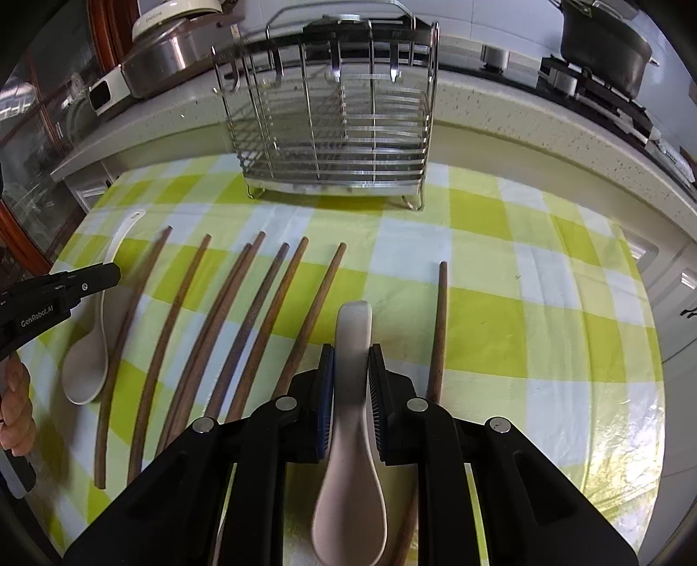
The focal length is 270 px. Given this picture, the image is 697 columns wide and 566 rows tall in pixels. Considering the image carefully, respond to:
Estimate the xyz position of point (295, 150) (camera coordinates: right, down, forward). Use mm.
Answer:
(-43, -107, 187)

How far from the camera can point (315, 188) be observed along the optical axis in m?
0.198

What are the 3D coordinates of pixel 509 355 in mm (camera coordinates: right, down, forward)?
(99, 42, 142)

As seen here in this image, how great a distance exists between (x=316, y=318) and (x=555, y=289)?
7.14 inches

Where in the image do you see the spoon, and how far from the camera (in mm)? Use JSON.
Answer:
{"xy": [353, 348], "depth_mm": 116}

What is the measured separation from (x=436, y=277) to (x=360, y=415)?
0.109 metres

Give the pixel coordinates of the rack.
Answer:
(335, 122)

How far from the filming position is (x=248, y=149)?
0.632 ft

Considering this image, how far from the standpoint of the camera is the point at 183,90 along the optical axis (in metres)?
0.299

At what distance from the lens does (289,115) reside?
6.88 inches

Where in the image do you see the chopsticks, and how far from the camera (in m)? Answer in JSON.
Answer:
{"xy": [251, 313], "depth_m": 0.167}

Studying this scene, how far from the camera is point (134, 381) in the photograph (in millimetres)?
140

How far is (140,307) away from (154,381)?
74 mm

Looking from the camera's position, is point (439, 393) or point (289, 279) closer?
point (439, 393)

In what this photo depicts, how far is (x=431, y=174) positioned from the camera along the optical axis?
9.66 inches

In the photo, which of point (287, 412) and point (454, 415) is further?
point (454, 415)

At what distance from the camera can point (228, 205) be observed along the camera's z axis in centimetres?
23.6

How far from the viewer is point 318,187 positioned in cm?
19.7

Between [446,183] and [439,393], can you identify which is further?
[446,183]
